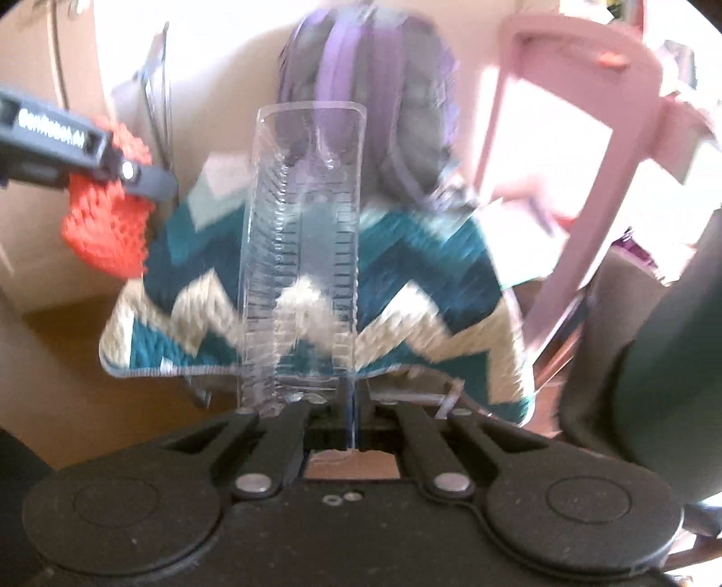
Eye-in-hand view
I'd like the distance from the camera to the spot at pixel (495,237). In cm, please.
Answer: About 71.5 cm
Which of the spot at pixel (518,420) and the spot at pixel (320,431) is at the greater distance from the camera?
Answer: The spot at pixel (518,420)
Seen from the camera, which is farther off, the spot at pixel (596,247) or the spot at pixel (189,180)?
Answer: The spot at pixel (189,180)
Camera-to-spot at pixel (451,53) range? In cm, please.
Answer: About 51.3 cm
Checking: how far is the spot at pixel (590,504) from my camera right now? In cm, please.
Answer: About 4.2 cm
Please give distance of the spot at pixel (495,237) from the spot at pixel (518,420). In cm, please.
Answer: About 40.8 cm
